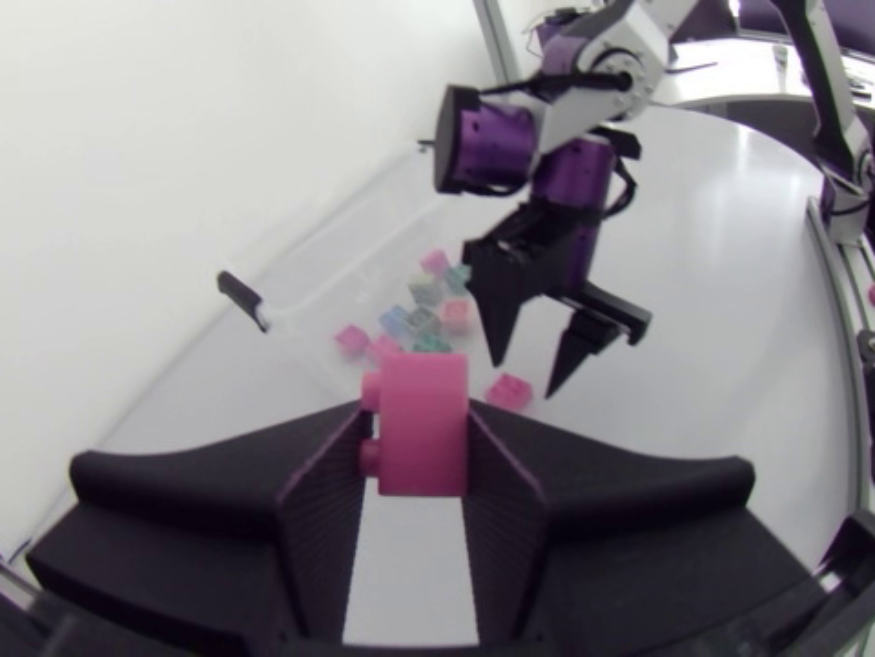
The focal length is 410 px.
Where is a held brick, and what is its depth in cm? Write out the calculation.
Position in the image: (427, 424)
Edges: (415, 495), (422, 354)
Apparent size = √((422 - 415)² + (495 - 354)²) = 141 px
Real size ≈ 3.4 cm
Distance from the camera = focal length · real size / apparent size = 410 · 3.4 / 141 = 9.9 cm
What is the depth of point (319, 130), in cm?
81.2
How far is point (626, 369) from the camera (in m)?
0.351
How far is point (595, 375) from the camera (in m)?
0.361
